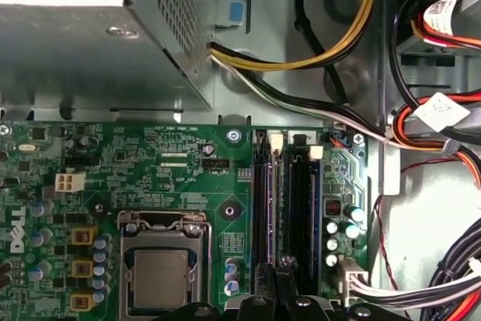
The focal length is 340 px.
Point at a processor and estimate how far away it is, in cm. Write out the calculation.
Location: (161, 279)
Edges: (160, 249), (160, 311)
Size in the image = 311 − 249 = 62 px
Physical size ≈ 3.4 cm
Depth = focal length × physical size ÷ size in the image = 340 × 3.4 ÷ 62 = 18.6 cm
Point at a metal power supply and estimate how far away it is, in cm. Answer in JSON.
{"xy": [82, 28], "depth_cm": 6.9}
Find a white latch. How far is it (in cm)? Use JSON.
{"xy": [278, 140], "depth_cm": 18.4}
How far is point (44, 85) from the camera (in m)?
0.133
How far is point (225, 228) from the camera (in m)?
0.197
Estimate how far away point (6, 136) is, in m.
0.196
